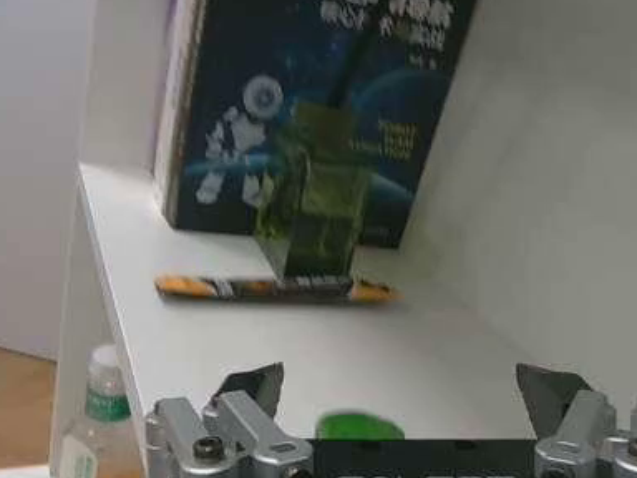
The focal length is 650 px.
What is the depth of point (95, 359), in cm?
55.3
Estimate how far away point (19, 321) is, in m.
2.105
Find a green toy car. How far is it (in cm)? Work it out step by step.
Position in the image: (354, 425)
Opposite edges: (316, 425), (397, 425)
Span in pixels = 397 - 316 = 81 px
True span: about 3.5 cm
Depth = focal length * true span / span in pixels = 650 * 3.5 / 81 = 28.1 cm
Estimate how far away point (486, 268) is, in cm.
45.3
